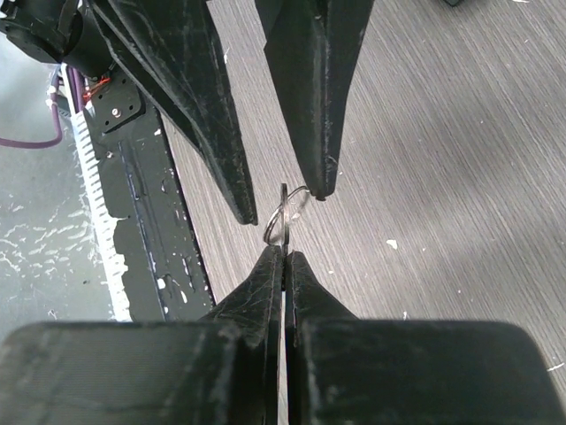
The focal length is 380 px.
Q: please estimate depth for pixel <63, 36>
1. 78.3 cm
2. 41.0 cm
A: 2
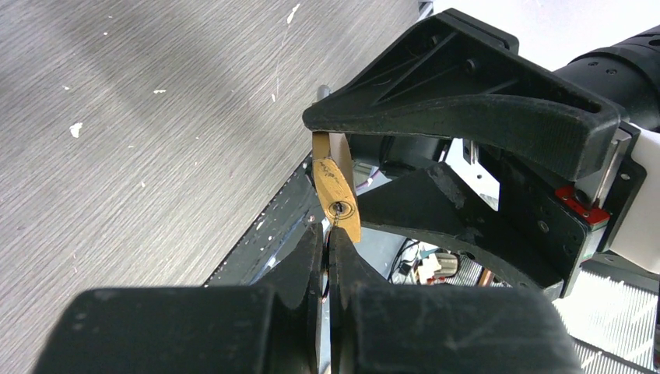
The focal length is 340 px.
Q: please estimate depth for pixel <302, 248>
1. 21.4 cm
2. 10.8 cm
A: 2
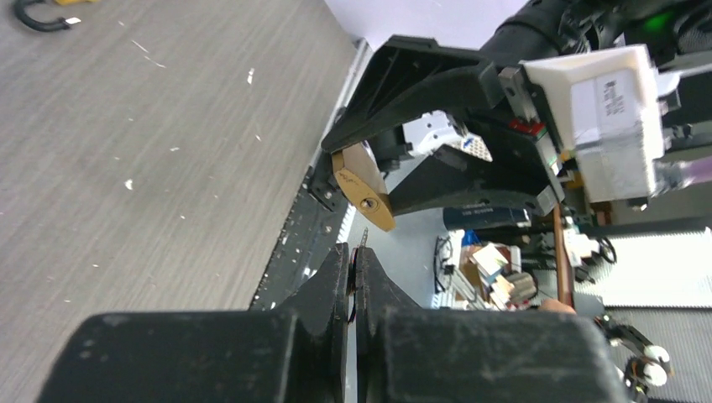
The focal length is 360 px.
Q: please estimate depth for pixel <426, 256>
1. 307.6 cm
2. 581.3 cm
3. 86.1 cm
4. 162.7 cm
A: 3
